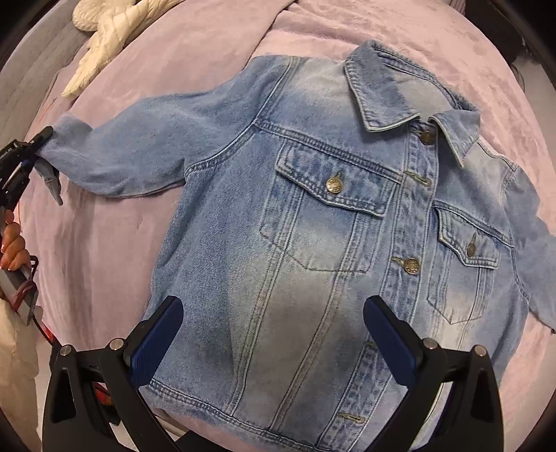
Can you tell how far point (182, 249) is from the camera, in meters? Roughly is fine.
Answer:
approx. 0.20 m
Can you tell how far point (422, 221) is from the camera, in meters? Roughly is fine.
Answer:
approx. 0.18 m
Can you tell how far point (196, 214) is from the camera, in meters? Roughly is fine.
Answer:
approx. 0.21 m
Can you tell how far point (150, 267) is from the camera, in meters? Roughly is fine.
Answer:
approx. 0.21 m
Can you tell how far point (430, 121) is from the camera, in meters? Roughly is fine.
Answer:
approx. 0.16 m
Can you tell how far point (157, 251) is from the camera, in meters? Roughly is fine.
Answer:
approx. 0.21 m
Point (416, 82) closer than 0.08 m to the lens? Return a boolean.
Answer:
false
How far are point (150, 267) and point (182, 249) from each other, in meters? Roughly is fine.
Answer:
approx. 0.05 m
